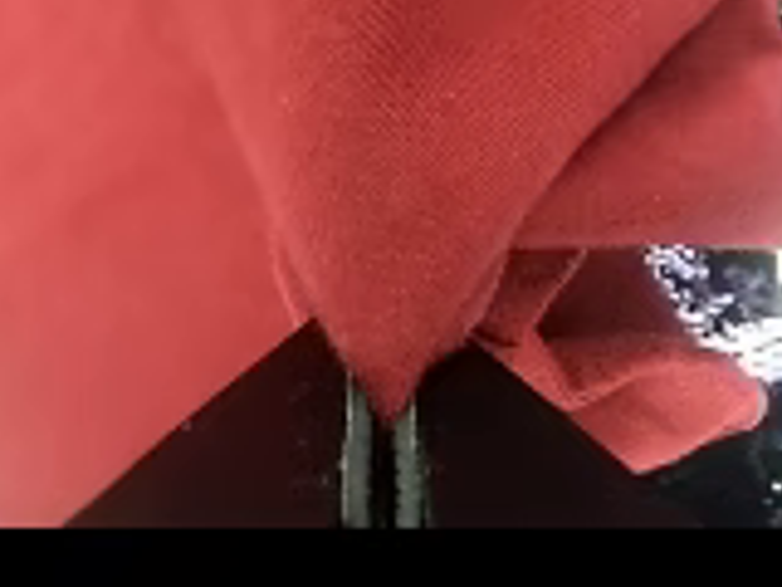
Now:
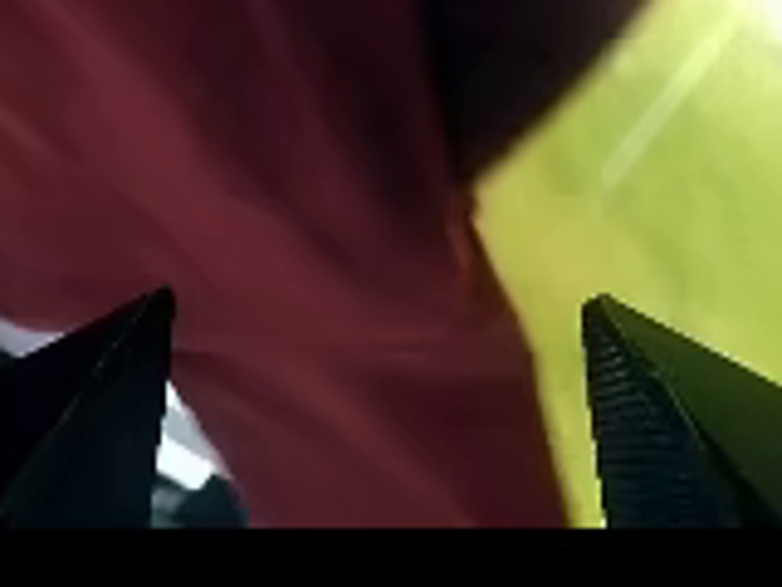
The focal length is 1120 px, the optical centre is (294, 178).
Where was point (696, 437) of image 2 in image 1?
on the gripper
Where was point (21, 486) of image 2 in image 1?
on the gripper
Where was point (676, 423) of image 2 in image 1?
on the gripper
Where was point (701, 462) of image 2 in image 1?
on the gripper
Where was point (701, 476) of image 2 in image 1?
on the gripper
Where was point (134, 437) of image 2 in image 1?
on the gripper
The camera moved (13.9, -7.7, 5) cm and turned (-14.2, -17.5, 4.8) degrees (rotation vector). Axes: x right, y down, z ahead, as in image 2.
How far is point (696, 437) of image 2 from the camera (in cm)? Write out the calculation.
Match in image 1: it moves with the camera, so can't triangulate
Depth by eye ≈ 13.7 cm
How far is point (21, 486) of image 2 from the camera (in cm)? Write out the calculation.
Match in image 1: it moves with the camera, so can't triangulate
Depth by eye ≈ 12.2 cm
